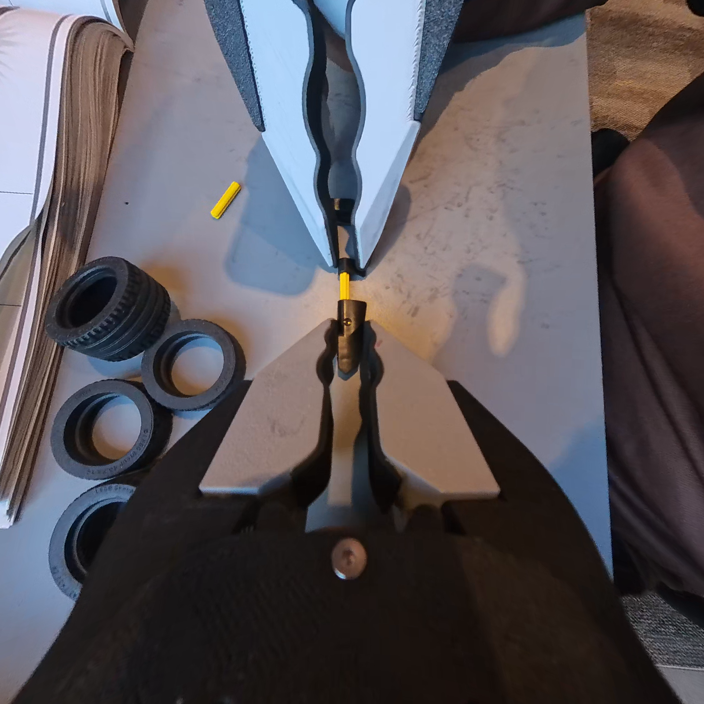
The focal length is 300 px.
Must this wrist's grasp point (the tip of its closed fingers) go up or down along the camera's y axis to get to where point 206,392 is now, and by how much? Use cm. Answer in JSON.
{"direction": "down", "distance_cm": 3.3}

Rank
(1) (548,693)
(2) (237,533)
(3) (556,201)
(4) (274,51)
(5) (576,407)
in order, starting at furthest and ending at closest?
(3) (556,201) → (5) (576,407) → (4) (274,51) → (2) (237,533) → (1) (548,693)

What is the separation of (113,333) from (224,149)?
125mm

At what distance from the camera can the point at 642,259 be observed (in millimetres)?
154

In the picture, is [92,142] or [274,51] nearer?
[274,51]

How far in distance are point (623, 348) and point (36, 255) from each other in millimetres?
295

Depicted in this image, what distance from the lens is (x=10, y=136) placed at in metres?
0.14

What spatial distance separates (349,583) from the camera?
4.7 cm

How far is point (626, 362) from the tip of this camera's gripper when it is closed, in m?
0.15

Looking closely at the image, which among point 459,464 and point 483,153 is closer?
point 459,464

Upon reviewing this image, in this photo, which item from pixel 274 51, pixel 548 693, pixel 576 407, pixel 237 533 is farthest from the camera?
pixel 576 407

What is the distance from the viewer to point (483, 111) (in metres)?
0.19

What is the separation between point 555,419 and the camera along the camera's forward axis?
0.15 m

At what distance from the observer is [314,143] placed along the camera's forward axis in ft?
0.40

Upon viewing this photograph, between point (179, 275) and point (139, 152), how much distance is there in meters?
0.08

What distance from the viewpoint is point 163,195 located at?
16.5cm

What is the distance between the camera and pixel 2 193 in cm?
13.5

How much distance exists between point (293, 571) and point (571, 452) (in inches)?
6.15

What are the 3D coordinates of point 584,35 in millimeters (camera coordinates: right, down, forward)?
(160, -217, 203)

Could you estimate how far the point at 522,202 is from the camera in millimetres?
175

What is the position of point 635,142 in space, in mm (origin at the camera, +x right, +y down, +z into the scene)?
(183, -135, 190)

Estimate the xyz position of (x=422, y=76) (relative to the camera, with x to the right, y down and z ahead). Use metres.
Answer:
(0.025, -0.098, 0.105)

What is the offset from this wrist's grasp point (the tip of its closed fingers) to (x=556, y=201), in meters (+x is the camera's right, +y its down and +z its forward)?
(0.122, -0.075, 0.024)

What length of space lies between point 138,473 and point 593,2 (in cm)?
38.6

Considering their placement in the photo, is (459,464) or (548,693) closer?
(548,693)

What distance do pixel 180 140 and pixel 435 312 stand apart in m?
0.18

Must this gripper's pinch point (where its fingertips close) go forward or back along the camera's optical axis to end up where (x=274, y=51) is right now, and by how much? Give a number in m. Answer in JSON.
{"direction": "back", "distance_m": 0.042}
